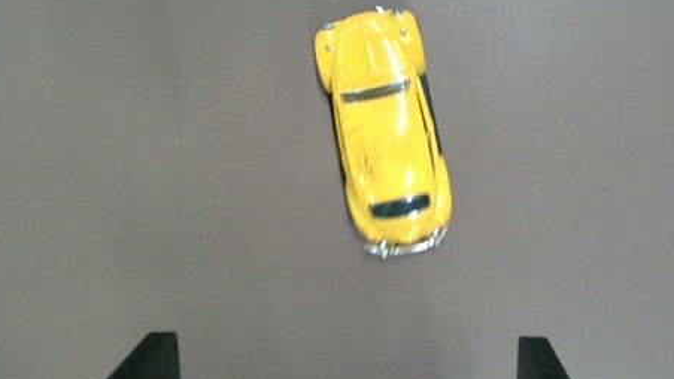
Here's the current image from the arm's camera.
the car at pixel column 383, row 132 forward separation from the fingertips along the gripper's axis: 0.08 meters
